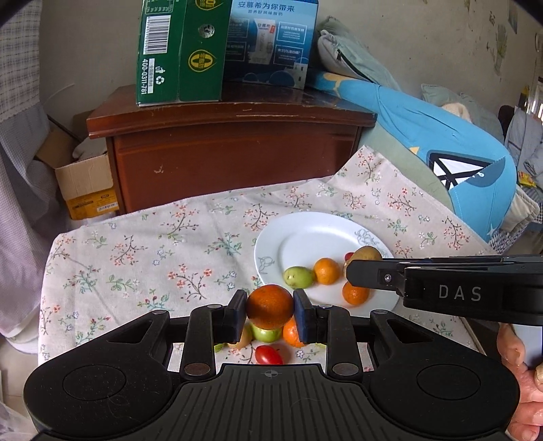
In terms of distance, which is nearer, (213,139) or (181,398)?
(181,398)

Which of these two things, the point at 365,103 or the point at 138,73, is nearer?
the point at 138,73

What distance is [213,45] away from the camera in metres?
0.249

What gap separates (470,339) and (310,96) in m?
0.518

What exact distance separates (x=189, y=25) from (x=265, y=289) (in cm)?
31.3

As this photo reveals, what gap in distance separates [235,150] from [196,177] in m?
0.075

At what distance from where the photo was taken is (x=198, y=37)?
234 millimetres

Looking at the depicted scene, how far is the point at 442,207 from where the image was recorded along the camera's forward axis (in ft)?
1.137

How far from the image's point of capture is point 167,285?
282 mm

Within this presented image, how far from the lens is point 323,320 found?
0.337 ft

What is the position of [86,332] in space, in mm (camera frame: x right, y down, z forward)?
(-204, 108, 207)

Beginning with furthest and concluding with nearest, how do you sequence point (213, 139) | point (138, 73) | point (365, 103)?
point (365, 103), point (213, 139), point (138, 73)

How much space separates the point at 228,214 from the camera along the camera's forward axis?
38.4cm

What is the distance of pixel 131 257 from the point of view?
302 mm

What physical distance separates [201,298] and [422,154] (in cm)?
40.7

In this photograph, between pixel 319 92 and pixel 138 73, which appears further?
pixel 319 92

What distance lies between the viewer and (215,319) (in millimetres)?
103

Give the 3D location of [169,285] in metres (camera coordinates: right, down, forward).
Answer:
(-0.124, 0.061, 0.282)

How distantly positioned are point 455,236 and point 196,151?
431mm

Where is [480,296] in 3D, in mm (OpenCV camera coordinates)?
(80, 24, 71)

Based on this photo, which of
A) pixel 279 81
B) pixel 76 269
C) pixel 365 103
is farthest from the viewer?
pixel 279 81

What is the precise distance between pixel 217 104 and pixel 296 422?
1.137 feet

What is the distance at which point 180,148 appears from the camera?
337mm
